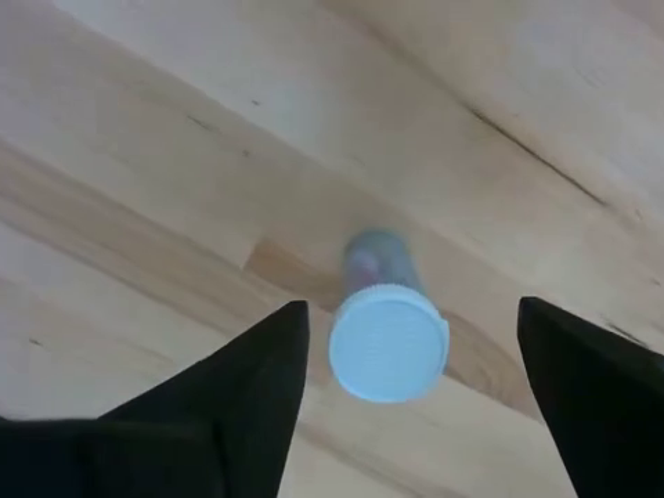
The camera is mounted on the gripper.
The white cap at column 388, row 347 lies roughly 0.013 m from the fingertips.
